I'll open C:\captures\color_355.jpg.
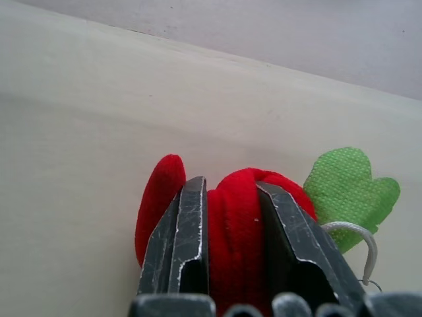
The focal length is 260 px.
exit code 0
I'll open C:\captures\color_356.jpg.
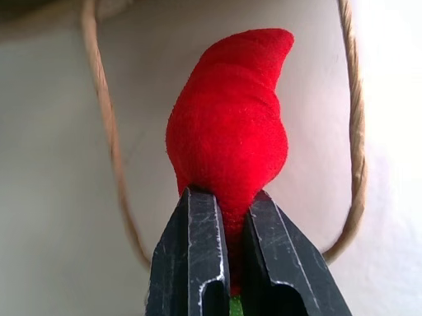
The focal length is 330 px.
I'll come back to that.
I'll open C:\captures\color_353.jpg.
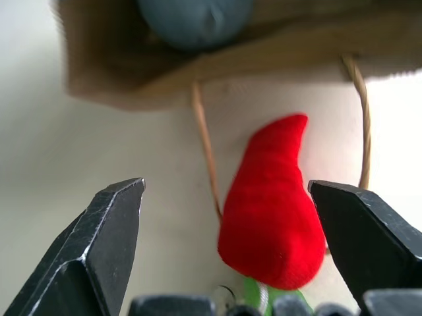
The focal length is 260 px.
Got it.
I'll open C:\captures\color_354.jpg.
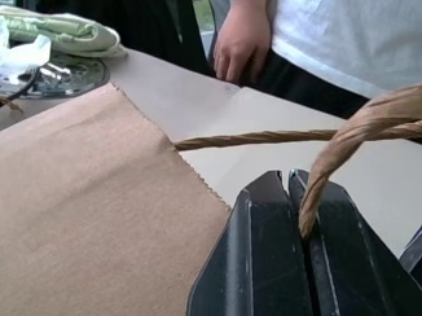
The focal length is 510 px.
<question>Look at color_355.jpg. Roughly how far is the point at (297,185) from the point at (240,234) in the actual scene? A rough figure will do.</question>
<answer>0.04 m.</answer>
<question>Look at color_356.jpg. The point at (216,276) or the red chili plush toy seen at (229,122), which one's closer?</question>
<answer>The point at (216,276).</answer>
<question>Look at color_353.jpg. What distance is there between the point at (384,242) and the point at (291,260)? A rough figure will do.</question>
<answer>0.04 m.</answer>
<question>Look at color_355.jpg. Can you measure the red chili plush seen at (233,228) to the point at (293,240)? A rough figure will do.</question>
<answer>0.02 m.</answer>
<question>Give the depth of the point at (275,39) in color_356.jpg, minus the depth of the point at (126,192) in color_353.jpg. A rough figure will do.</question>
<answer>0.05 m.</answer>
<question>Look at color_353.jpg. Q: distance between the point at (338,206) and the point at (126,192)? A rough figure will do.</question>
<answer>0.07 m.</answer>
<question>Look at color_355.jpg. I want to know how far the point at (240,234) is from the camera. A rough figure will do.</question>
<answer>0.07 m.</answer>
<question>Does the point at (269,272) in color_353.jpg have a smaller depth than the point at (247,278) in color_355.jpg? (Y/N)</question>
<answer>N.</answer>
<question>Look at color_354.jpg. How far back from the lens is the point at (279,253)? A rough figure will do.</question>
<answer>0.07 m.</answer>
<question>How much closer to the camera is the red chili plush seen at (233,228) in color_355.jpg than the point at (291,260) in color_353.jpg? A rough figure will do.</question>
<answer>0.03 m.</answer>
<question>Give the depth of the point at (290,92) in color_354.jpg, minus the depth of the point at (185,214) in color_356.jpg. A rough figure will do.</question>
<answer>0.73 m.</answer>
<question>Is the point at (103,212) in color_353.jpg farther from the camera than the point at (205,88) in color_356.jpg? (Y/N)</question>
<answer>N.</answer>
